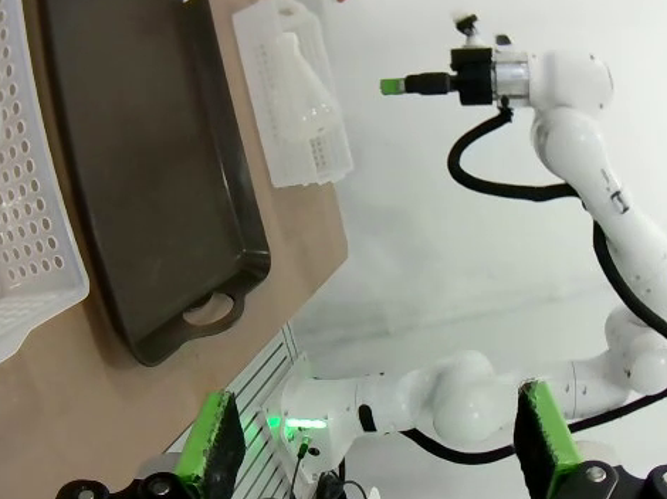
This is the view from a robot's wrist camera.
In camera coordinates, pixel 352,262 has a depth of 186.2 cm.
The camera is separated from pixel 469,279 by 179.0 cm.
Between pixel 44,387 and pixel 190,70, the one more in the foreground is pixel 44,387.
